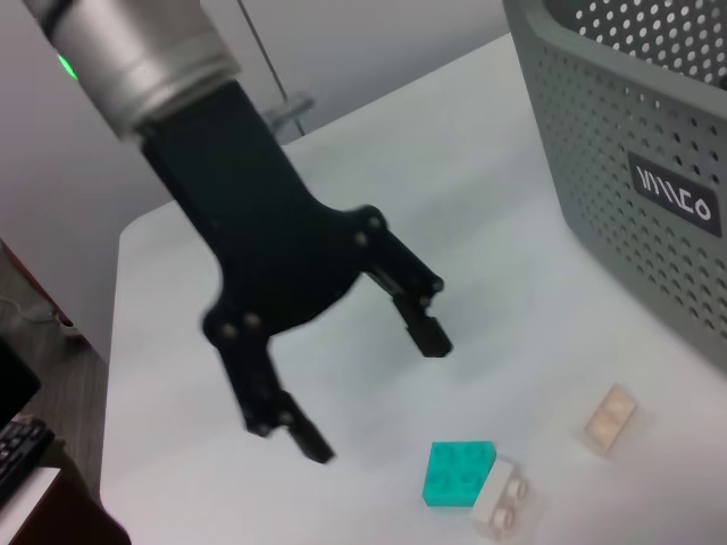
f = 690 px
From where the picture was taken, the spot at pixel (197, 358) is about 51 cm away.
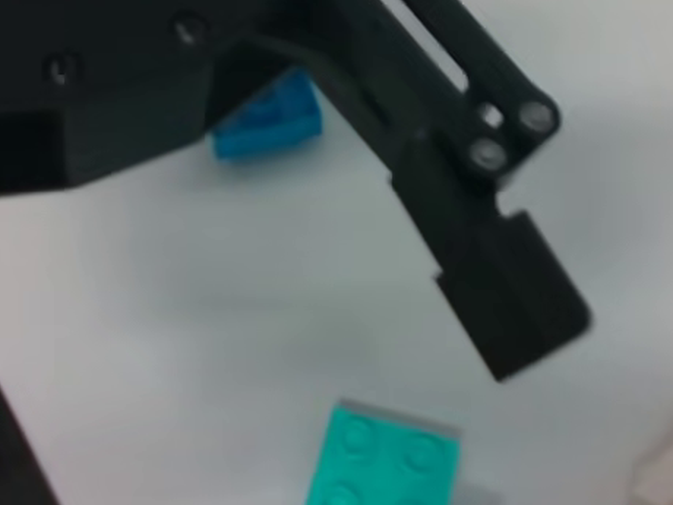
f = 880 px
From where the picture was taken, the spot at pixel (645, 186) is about 25 cm away.
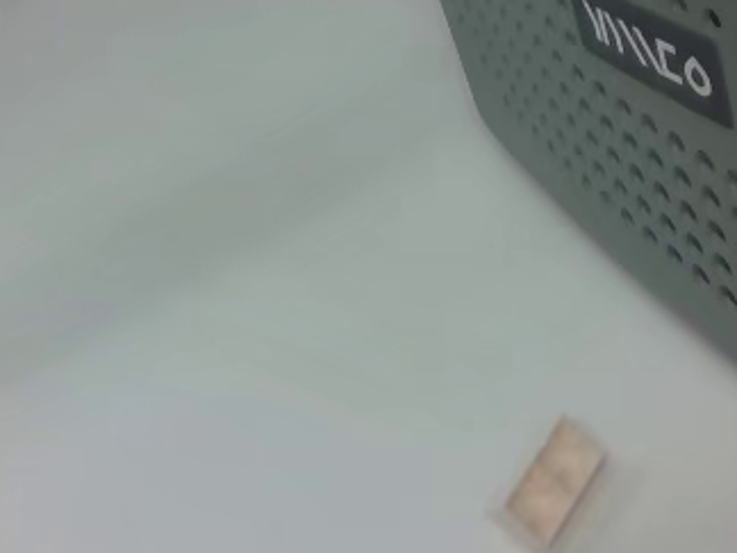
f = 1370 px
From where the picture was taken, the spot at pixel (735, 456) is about 35 cm away.
